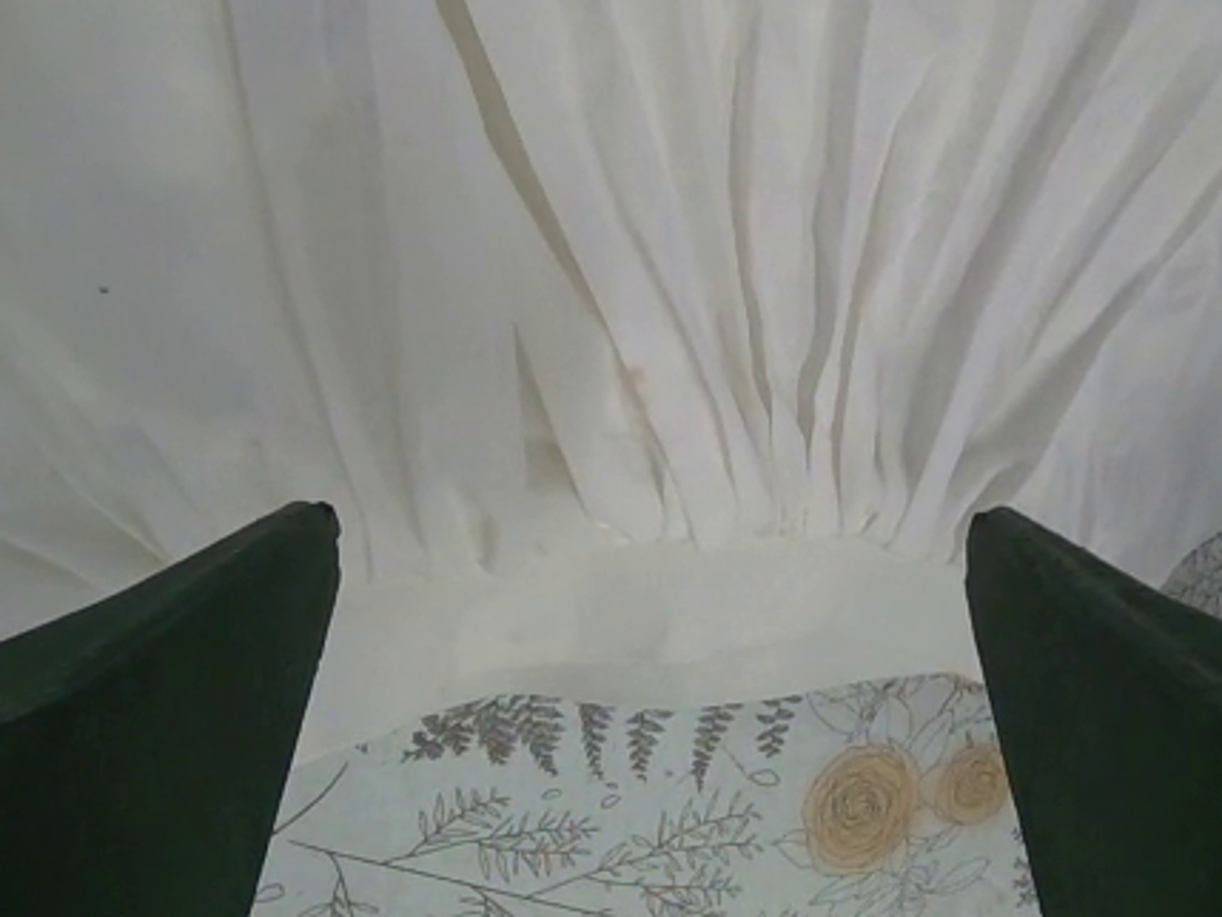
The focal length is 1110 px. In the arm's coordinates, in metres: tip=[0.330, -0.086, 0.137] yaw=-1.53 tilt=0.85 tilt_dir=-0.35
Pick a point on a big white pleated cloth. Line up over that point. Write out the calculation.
Big white pleated cloth: pixel (650, 155)
Spot straight below the gripper: (501, 439)
Offset right in the picture ≈ 0.036 m
Offset up in the picture ≈ 0.057 m
Picture right, in the arm's axes = (cos(yaw), sin(yaw)) = (cos(-1.53), sin(-1.53)) = (0.041, -0.999)
Picture up, in the arm's axes = (-sin(yaw), cos(yaw)) = (0.999, 0.041)
Move = offset right × picture right + offset up × picture up = 0.036 × (0.041, -0.999) + 0.057 × (0.999, 0.041) = (0.058, -0.034) m
Target = tip + move = (0.330, -0.086) + (0.058, -0.034) = (0.388, -0.120) m
Length of the move = √(0.058² + (-0.034)²) = 0.067 m
Lined up already (within 0.02 m)? 0.067 ≥ 0.02, so no
